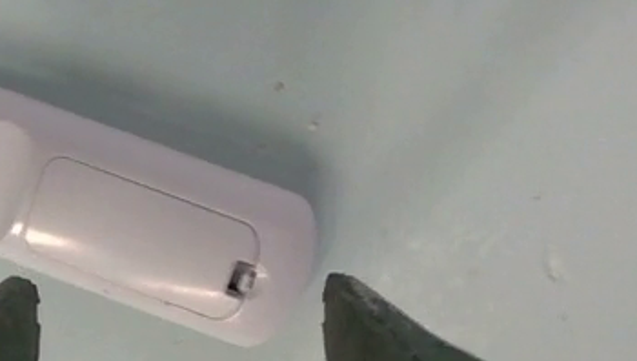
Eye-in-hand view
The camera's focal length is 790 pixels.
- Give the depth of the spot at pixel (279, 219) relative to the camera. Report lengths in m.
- 0.206 m
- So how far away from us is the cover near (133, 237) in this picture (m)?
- 0.201 m
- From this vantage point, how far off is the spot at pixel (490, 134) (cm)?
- 22.3 cm
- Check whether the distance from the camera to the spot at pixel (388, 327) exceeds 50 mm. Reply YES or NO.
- YES
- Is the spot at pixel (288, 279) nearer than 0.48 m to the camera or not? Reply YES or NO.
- YES
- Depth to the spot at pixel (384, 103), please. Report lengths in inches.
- 8.7 in
